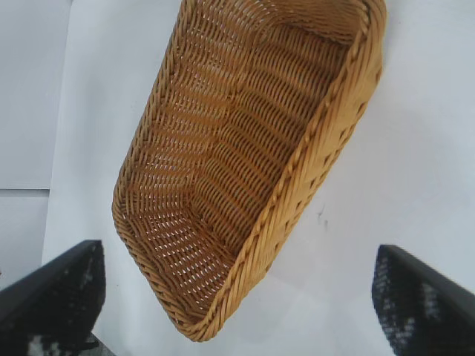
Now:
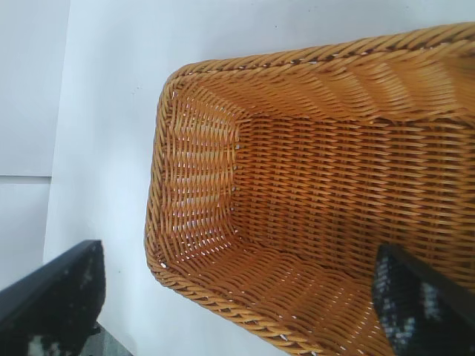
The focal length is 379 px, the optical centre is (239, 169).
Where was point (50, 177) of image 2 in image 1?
[48, 190]
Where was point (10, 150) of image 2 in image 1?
[9, 164]
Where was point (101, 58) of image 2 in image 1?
[100, 72]
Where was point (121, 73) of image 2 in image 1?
[119, 87]
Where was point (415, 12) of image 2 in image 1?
[408, 26]
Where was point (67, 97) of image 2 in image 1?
[66, 111]
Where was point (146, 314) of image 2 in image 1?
[145, 328]
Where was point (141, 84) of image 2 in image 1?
[139, 97]
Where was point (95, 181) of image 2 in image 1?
[93, 194]
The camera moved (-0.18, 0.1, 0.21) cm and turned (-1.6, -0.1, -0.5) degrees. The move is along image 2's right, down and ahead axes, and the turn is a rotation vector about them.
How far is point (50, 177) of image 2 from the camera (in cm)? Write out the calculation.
In image 1: (48, 190)
Lens distortion: small
Corrected for the turn = (48, 190) rotated by (1.6, 0.1, 0.5) degrees = (49, 178)
Disparity in x = 49 - 50 = -1 px, too small to triangulate
Depth: about 68.1 cm
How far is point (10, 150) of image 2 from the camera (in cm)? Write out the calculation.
In image 1: (9, 164)
Lens distortion: small
Corrected for the turn = (9, 164) rotated by (1.6, 0.1, 0.5) degrees = (10, 151)
Disparity in y = 151 - 150 = 1 px, too small to triangulate
Depth: about 63.4 cm
